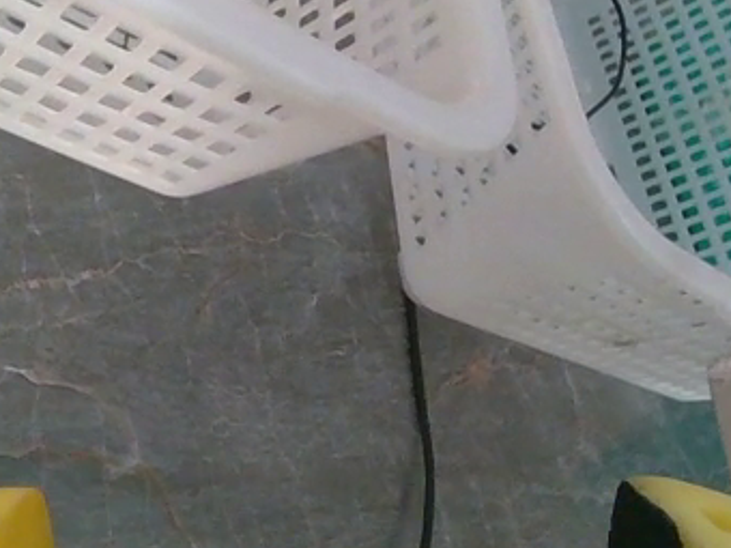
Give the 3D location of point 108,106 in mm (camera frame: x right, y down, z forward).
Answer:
(-63, -41, 203)

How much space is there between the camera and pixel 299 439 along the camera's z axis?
10.24 inches

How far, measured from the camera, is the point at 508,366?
350 mm

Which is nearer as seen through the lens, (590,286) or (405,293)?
(590,286)

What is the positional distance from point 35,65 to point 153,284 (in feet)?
0.255

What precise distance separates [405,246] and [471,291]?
0.033 metres

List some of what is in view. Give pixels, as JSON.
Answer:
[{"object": "black cable", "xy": [422, 426]}]

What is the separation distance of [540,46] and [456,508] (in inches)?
6.12

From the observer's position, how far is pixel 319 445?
0.868ft

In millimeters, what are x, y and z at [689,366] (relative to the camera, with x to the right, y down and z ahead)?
(127, 36, 342)

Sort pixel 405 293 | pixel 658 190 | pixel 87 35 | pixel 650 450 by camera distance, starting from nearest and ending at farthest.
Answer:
pixel 87 35 → pixel 405 293 → pixel 650 450 → pixel 658 190

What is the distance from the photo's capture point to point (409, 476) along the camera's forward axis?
0.938 feet

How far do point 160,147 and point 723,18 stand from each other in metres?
0.389

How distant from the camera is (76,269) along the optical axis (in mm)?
231

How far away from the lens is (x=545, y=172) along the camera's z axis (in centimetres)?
23.7

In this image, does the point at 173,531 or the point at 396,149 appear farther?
the point at 396,149

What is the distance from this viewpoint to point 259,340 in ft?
0.872

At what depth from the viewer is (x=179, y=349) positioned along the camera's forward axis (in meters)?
0.244
